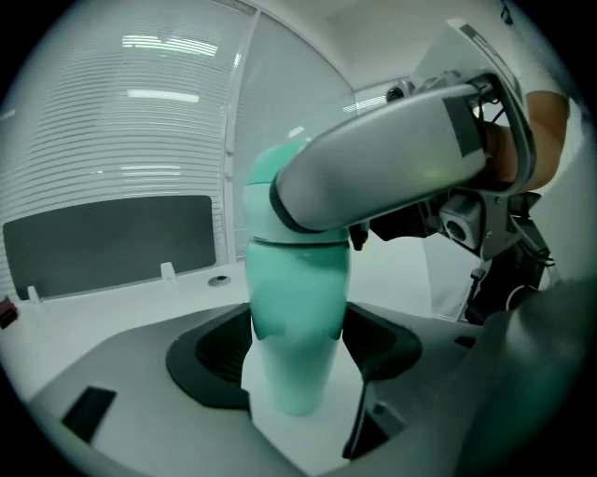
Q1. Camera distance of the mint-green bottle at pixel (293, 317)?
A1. Approx. 2.4 inches.

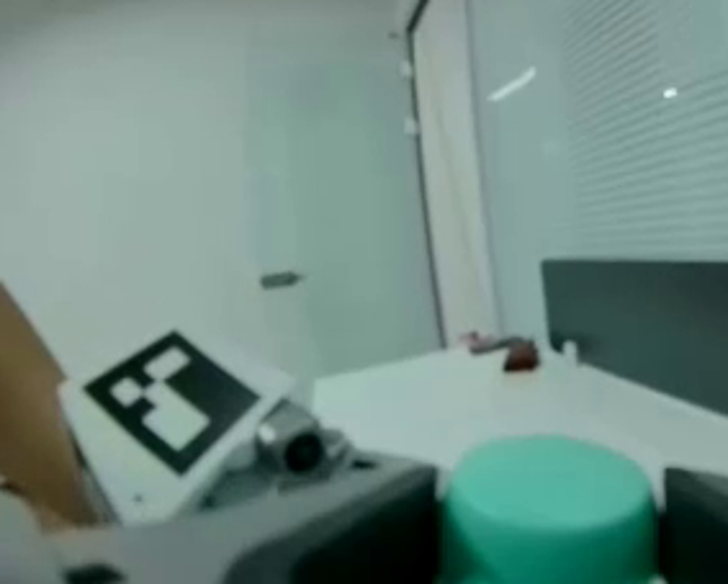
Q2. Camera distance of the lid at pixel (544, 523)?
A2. Approx. 2.5 inches.

